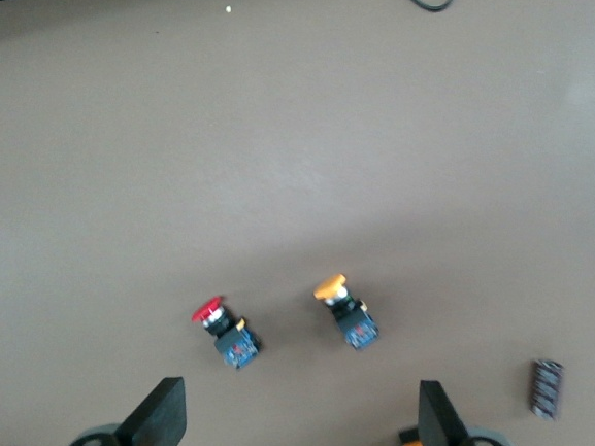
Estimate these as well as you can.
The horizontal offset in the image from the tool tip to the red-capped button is 126 millimeters left.
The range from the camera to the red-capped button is 434 millimeters.
